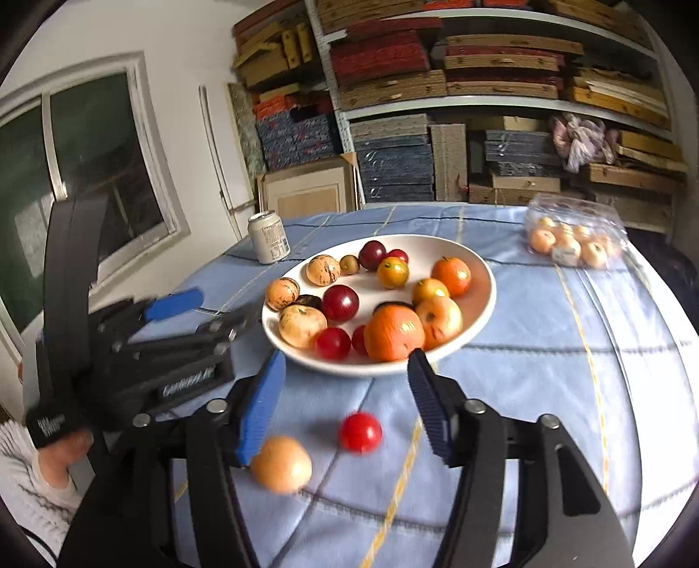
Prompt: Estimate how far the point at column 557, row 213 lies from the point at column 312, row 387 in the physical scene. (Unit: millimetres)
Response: 436 mm.

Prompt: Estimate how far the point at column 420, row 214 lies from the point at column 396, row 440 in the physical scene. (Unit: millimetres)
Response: 471 mm.

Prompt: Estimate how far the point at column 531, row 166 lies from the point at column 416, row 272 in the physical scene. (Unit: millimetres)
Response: 1091 mm.

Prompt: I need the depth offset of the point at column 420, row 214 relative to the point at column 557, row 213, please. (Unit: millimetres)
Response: 221 mm.

